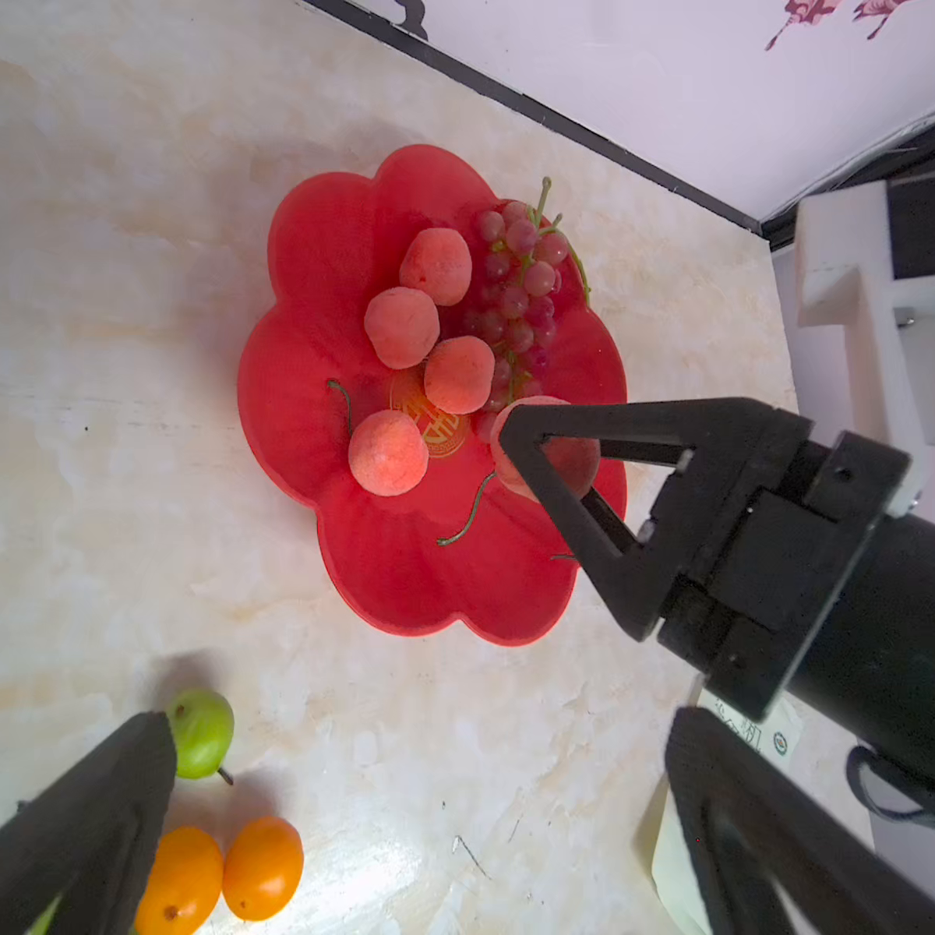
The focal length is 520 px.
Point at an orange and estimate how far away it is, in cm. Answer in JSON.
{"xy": [265, 859], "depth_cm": 21.1}
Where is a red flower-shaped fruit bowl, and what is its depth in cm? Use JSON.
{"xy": [348, 222], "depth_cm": 26.9}
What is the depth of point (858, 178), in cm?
60.9
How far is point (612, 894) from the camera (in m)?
0.340
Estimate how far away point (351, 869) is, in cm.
25.4
